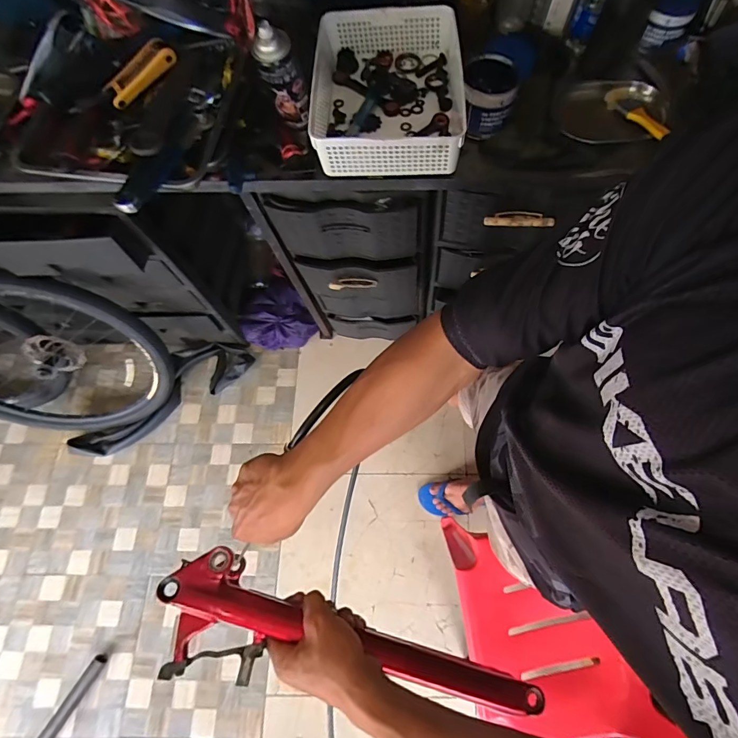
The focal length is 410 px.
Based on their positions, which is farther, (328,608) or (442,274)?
(442,274)

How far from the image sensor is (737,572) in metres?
0.19

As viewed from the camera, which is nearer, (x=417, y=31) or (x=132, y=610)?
(x=417, y=31)

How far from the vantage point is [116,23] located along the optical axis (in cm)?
69.2

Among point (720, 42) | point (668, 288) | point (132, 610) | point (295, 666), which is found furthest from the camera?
point (132, 610)

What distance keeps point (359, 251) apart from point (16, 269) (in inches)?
30.82

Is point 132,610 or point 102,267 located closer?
point 102,267

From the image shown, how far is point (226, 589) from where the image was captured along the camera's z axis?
48.2 cm

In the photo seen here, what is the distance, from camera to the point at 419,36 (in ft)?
2.40

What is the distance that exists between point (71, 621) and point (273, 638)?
1.34 meters

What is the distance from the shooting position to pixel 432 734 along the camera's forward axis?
386 millimetres

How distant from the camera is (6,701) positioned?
139.8 cm

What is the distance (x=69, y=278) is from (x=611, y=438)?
4.355 ft

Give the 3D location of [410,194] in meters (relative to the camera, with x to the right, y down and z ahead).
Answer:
(0.081, -0.329, 0.741)

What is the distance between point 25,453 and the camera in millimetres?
1607

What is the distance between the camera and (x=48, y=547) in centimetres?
150.5

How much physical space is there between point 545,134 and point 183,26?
659 mm

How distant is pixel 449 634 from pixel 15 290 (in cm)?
150.9

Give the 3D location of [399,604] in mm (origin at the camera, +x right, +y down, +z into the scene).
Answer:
(107, 717, 1346)

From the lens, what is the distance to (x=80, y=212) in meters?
0.92

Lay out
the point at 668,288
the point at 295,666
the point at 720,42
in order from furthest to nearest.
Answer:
the point at 720,42 > the point at 295,666 > the point at 668,288

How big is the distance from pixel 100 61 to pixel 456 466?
1.32m

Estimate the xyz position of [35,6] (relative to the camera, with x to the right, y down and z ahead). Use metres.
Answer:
(-0.671, -0.742, 0.848)
